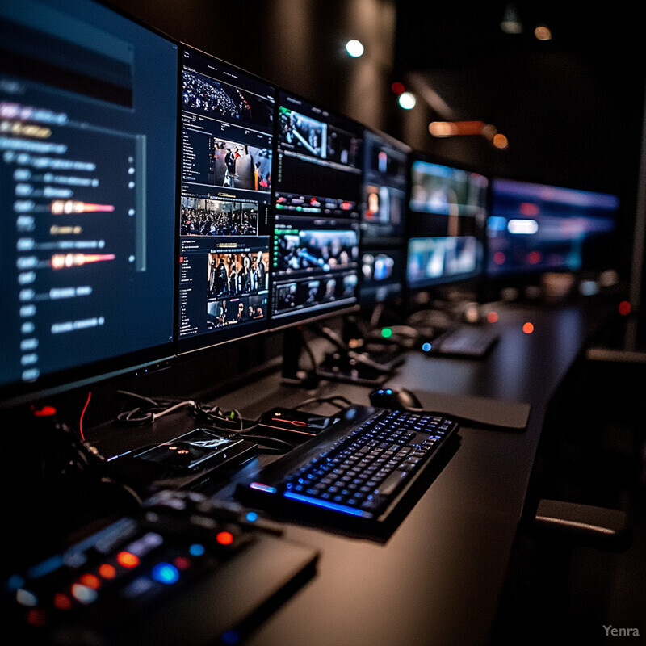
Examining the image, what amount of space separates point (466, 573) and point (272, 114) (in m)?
0.93

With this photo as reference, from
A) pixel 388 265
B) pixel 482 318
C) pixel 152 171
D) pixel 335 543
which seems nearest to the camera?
pixel 335 543

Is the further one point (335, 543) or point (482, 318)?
point (482, 318)

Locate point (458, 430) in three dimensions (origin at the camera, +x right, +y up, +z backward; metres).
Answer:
(0.24, -0.19, -1.13)

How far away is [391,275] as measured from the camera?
214 cm

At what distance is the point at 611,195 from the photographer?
13.2 ft

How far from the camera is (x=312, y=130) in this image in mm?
1433

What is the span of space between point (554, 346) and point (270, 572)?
5.84 ft

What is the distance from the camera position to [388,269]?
2.11 meters

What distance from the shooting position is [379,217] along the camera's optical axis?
198cm

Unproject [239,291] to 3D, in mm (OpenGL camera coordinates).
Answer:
(-159, 61, -1193)

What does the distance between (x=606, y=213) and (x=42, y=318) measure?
13.2 ft

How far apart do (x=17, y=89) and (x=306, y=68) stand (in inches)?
61.8

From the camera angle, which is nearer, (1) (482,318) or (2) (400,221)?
(2) (400,221)

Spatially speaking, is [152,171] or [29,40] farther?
[152,171]

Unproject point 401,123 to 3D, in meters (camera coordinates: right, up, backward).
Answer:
(0.41, 1.03, -3.23)

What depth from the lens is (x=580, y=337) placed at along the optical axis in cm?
236

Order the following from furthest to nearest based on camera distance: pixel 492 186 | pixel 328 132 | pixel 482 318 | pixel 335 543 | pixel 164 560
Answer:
pixel 492 186
pixel 482 318
pixel 328 132
pixel 335 543
pixel 164 560

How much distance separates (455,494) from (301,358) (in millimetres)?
863

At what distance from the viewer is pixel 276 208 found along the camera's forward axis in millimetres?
1301

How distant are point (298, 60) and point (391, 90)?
1.11 metres

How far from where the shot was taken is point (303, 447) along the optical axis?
3.14 feet

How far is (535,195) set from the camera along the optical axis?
11.4ft
